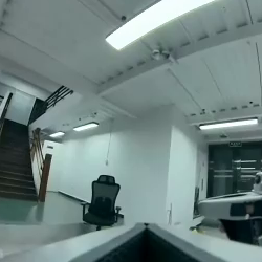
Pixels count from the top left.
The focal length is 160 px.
> Give me the range from the camera to the spot at column 34, row 224. Use a full sentence.
The estimated depth of the spot at column 34, row 224 from the camera is 1.98 m.
> Let me know the depth of the spot at column 197, row 186. Use a full sentence.
The spot at column 197, row 186 is at a depth of 3.99 m.
> Out of the spot at column 111, row 128 and the spot at column 214, row 103, which one is the farther away? Use a full sentence.
In terms of distance to the camera, between the spot at column 111, row 128 and the spot at column 214, row 103 the larger belongs to the spot at column 111, row 128.
> Tell me how far into the scene the spot at column 130, row 87 sits, measured from the camera. Use a full sentence.
Relative to the camera, the spot at column 130, row 87 sits at a depth of 2.95 m.
